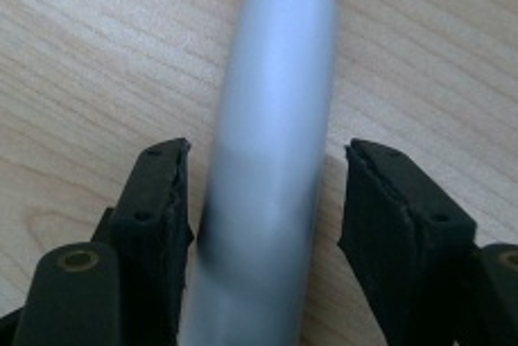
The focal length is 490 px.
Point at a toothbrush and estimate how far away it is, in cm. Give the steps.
Pixel: (254, 243)
Edges: (216, 141), (321, 156)
Span in the image = √((321 - 216)² + (156 - 141)²) = 106 px
Physical span ≈ 1.9 cm
Depth = focal length · physical span / span in the image = 490 · 1.9 / 106 = 8.8 cm
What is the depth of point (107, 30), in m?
0.125
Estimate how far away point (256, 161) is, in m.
0.101
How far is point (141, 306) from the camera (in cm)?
7.3
